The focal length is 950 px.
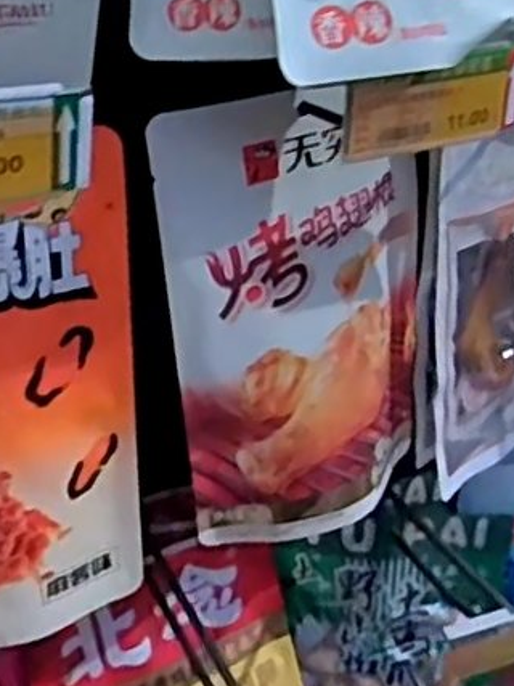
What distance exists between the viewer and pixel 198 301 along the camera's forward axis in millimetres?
471

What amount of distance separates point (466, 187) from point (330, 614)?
12.51 inches

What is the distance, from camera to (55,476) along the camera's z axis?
1.545 ft

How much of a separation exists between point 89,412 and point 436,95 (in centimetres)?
22.1

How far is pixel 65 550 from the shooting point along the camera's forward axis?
48.4 cm

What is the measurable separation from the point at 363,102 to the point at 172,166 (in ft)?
0.385

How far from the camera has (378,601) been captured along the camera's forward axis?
0.681m

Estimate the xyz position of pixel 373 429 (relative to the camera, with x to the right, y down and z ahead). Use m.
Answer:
(0.067, 0.048, 0.557)

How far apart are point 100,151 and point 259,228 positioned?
0.098 m

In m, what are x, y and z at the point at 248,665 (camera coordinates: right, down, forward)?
(-0.005, 0.208, 0.673)

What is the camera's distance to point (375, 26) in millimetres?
334

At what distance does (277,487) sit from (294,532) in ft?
0.100

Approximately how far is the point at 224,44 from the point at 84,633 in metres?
0.404

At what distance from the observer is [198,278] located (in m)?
0.467

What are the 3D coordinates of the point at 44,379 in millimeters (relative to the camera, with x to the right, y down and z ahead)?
(-97, 15, 448)

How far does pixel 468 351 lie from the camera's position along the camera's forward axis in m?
0.583

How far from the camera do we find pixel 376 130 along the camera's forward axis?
1.209ft

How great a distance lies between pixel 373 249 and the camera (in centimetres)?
51.7
